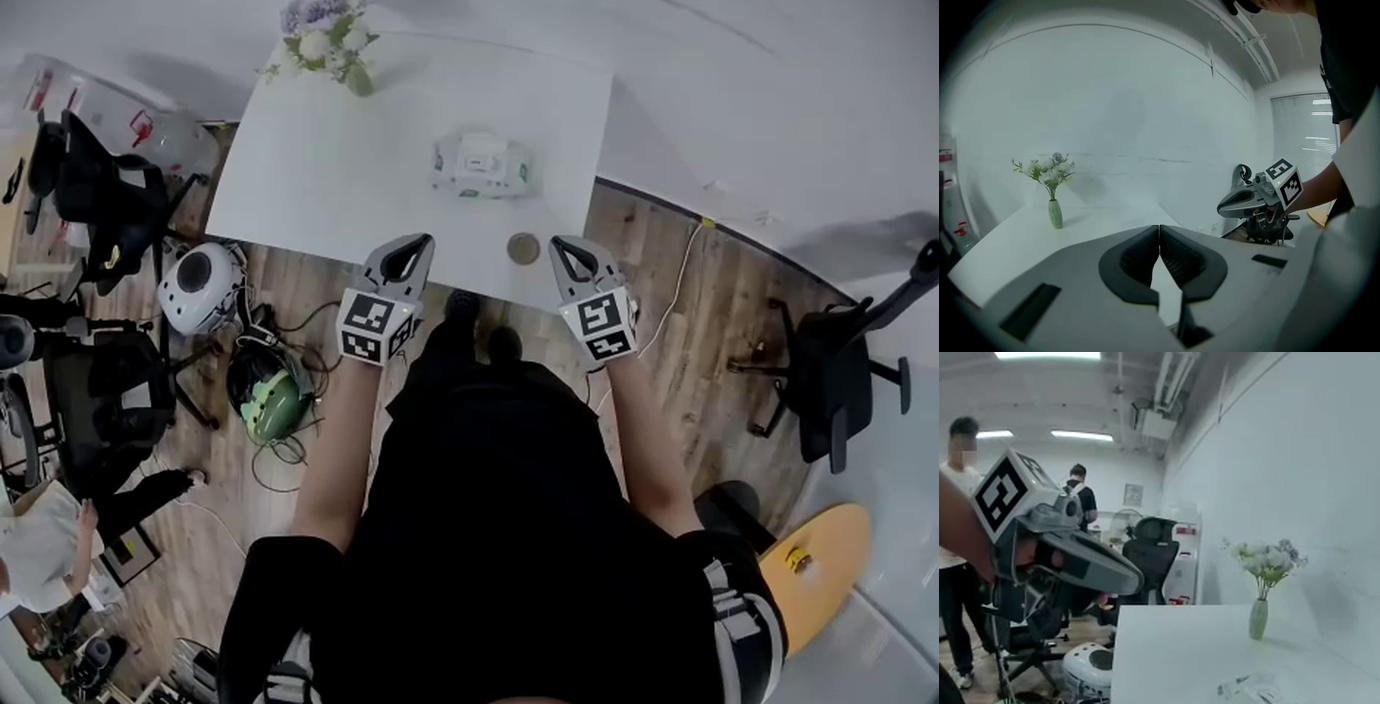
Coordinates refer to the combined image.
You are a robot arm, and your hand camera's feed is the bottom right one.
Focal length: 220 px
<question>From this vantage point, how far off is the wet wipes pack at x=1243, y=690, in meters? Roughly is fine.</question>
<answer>0.32 m</answer>
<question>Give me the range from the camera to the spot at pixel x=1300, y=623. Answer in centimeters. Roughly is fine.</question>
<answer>66 cm</answer>
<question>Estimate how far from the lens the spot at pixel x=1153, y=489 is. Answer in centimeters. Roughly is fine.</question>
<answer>609 cm</answer>
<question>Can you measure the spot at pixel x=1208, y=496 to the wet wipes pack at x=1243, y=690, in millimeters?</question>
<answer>1940 mm</answer>
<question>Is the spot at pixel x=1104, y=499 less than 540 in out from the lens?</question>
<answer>yes</answer>
